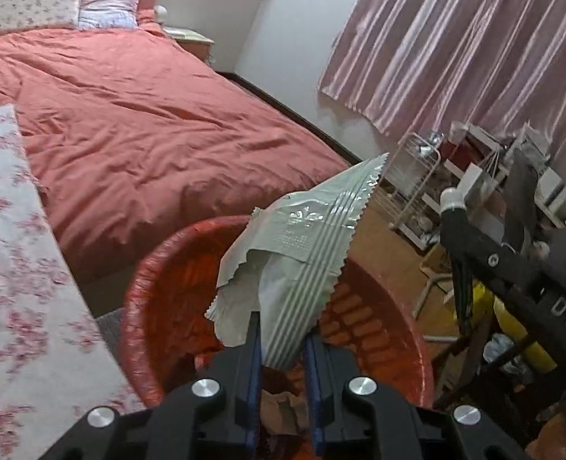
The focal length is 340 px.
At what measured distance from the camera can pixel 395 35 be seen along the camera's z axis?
2.03m

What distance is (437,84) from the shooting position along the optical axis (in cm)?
192.7

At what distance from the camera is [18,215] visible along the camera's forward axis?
223mm

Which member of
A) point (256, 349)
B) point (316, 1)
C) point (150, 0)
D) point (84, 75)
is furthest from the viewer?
point (316, 1)

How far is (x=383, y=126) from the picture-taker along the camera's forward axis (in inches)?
87.46

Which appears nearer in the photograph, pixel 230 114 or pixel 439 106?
pixel 230 114

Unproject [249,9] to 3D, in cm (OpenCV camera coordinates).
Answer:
(-30.6, -200.1, 262.3)

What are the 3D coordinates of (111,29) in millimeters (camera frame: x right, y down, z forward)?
(-1034, -1221, 1609)

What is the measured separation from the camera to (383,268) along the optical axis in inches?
66.03

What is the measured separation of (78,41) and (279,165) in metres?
1.36

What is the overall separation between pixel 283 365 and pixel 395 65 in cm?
242.2

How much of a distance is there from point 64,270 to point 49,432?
4.68 inches

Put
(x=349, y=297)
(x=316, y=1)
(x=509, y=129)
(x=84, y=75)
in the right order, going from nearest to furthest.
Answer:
(x=349, y=297), (x=84, y=75), (x=509, y=129), (x=316, y=1)

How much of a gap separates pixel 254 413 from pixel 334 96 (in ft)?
8.60

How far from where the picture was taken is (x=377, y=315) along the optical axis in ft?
1.17

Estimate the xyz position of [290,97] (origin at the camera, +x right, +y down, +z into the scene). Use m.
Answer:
(0.063, -1.135, 2.771)

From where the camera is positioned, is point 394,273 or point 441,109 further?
point 441,109

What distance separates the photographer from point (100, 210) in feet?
1.99

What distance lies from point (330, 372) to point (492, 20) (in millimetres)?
2364

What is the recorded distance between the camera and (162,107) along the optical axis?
106.1 cm

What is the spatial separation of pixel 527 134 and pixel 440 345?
1.29 metres

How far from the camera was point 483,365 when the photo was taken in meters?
0.79

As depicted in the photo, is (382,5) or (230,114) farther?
(382,5)
